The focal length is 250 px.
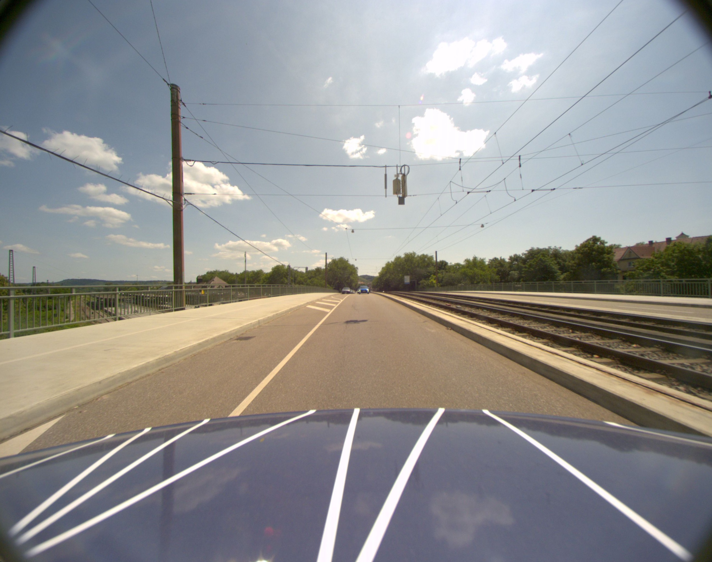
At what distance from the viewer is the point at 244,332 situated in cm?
814

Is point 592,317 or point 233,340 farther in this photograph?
point 592,317

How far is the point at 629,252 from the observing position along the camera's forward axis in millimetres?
51800

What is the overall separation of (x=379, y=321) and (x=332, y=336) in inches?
116

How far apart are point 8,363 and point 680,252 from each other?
5622 cm

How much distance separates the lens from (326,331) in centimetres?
857

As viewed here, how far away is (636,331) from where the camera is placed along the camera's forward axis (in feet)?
21.3

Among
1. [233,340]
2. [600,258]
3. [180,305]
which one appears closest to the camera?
[233,340]

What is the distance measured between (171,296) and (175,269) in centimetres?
191

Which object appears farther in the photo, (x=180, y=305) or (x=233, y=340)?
(x=180, y=305)

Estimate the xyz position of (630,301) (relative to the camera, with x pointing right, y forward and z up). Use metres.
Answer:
(16.81, 15.37, -1.08)

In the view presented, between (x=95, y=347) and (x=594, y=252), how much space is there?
67160mm

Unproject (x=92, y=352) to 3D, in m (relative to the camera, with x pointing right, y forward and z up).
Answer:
(-5.72, 5.39, -1.48)

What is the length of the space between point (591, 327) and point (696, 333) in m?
2.40

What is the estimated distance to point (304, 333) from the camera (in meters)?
8.43

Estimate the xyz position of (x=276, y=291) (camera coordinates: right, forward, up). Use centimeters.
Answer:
(-817, 2524, -77)

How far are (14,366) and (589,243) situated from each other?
2740 inches

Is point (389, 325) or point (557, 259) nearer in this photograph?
point (389, 325)

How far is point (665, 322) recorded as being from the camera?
7596mm

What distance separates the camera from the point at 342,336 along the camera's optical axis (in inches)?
302

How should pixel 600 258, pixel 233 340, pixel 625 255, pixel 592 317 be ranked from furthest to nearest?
pixel 625 255 → pixel 600 258 → pixel 592 317 → pixel 233 340

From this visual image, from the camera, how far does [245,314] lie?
1172 cm

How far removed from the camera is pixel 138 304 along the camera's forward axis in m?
9.41
